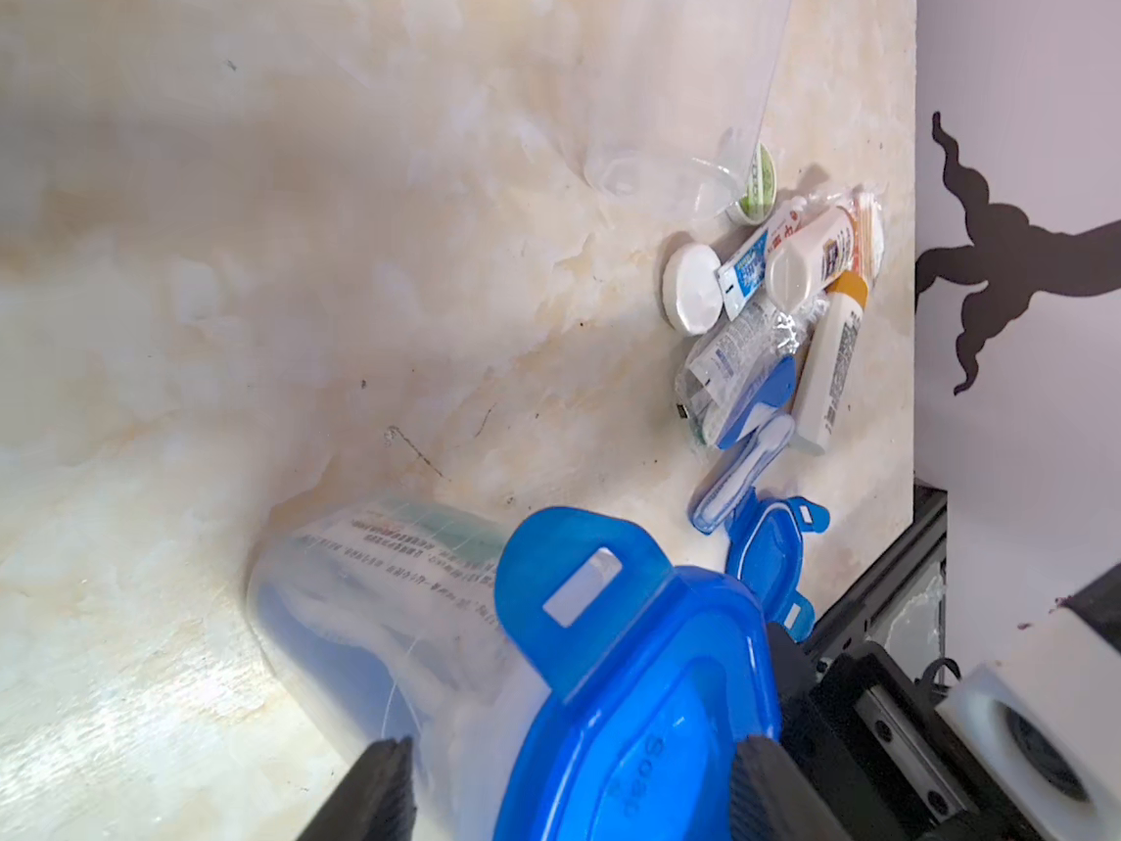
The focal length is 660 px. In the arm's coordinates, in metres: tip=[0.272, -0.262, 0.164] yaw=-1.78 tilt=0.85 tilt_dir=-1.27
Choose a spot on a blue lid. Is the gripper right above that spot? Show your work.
Blue lid: at (638, 634)
Spot straight below the gripper: (219, 551)
Gap right in the picture: about 0.027 m
Gap up in the picture: about 0.010 m, ignoring height (the point only appears below the landing spot because of the viewpoint)
Picture right, in the arm's axes = (cos(yaw), sin(yaw)) = (cos(-1.78), sin(-1.78)) = (-0.208, -0.978)
Picture up, in the arm's axes = (-sin(yaw), cos(yaw)) = (0.978, -0.208)
Move = gap right * picture right + gap up * picture up = 0.027 * (-0.208, -0.978) + 0.010 * (0.978, -0.208) = (0.004, -0.028) m
Target = tip + move = (0.272, -0.262) + (0.004, -0.028) = (0.276, -0.290) m
Length of the move = sqrt(0.004^2 + (-0.028)^2) = 0.028 m
Lined up (within 0.02 m)? 0.028 >= 0.02, so no
